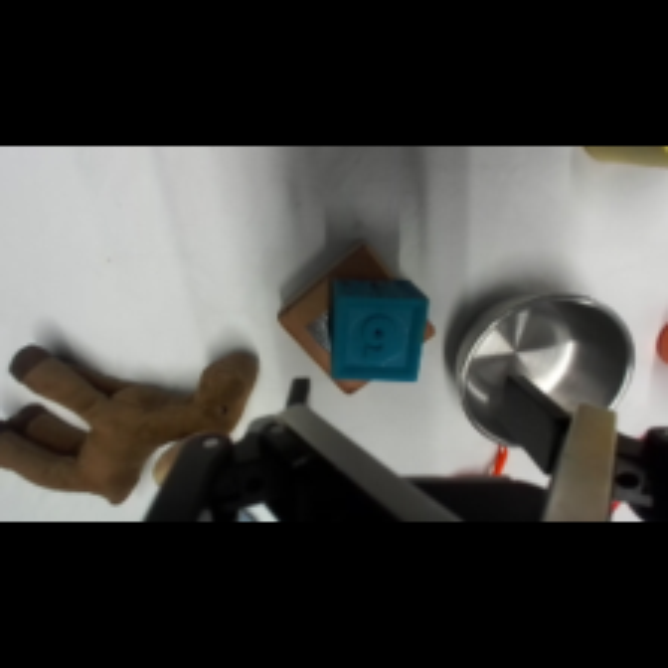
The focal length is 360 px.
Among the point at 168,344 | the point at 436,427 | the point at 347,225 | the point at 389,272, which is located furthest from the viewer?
the point at 436,427

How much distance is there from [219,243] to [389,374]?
17.1 centimetres

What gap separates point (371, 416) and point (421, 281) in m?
0.13

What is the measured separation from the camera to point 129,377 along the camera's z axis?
12.70 inches

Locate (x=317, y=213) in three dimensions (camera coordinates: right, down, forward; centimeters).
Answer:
(-1.4, -9.7, 28.0)

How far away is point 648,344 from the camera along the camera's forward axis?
0.32m

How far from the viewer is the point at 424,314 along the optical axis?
0.21m

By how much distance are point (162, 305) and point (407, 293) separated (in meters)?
0.20

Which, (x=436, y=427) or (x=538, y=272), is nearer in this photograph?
(x=538, y=272)

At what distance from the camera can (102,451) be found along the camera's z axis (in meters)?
0.29

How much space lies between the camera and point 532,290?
305 millimetres

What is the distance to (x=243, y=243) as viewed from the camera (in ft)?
0.94

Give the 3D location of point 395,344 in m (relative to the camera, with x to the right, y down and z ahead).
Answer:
(0.036, 0.004, 0.215)

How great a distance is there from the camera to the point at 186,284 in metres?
0.30

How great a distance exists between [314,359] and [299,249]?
89 millimetres

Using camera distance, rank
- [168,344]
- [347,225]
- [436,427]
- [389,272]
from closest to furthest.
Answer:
[389,272] < [347,225] < [168,344] < [436,427]

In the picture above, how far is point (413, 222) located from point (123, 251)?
23.0cm

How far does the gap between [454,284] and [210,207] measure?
0.20m

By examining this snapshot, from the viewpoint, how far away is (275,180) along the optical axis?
271mm

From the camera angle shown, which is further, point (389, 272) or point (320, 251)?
point (320, 251)

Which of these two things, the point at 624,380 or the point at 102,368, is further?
the point at 102,368

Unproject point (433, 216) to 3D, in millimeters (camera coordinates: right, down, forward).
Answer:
(77, -96, 283)

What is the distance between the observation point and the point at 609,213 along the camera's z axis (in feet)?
0.94
